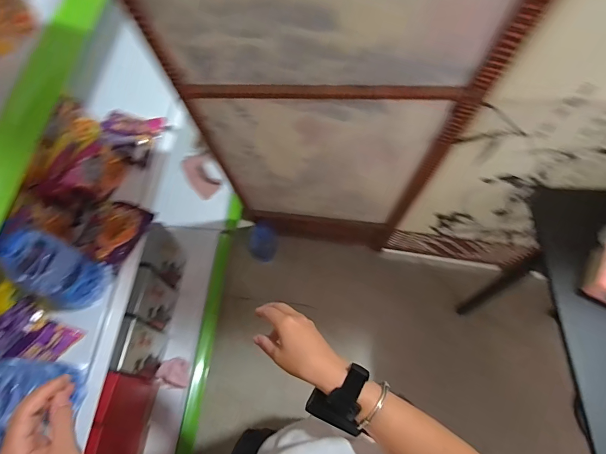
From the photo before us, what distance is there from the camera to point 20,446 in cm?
32.0

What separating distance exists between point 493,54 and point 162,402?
123.4cm

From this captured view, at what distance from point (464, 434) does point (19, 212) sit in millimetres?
1439

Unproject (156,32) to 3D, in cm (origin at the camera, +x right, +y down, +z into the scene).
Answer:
(-20.3, -26.8, 50.5)

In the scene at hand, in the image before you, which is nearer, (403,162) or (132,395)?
(403,162)

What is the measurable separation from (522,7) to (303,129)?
0.388 metres

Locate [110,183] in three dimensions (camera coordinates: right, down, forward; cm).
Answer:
(-44.4, -10.0, 83.6)

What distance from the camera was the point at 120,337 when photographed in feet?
3.247

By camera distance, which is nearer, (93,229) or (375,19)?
(375,19)

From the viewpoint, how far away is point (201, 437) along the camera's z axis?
1.248 m

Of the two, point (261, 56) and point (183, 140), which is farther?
point (183, 140)

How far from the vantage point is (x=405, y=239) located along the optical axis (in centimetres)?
141.1

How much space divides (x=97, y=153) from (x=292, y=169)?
1.494ft

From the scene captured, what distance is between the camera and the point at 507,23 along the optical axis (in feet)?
1.579

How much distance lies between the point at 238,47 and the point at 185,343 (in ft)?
3.524

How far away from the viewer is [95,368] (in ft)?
2.318

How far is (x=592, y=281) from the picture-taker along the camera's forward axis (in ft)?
2.419

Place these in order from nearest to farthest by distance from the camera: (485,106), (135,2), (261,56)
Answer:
(135,2)
(261,56)
(485,106)

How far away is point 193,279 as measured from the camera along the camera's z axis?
137.6 centimetres

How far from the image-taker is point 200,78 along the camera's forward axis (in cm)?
60.0

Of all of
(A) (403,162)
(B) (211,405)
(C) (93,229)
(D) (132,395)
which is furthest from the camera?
(B) (211,405)

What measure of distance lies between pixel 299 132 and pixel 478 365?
106.4 cm

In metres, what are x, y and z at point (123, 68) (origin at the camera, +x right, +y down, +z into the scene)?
(-0.509, -0.450, 1.031)
